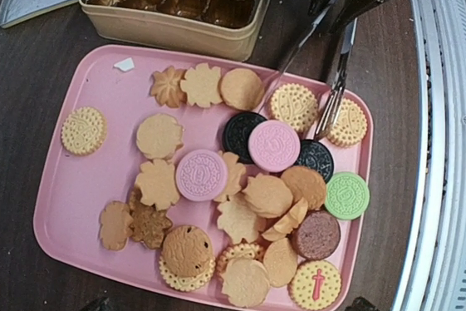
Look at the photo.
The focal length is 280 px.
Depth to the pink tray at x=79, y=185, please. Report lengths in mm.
242mm
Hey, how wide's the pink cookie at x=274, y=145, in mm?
43mm
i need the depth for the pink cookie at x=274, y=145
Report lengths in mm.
232mm
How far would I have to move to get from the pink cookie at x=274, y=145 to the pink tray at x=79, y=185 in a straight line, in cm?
18.5cm
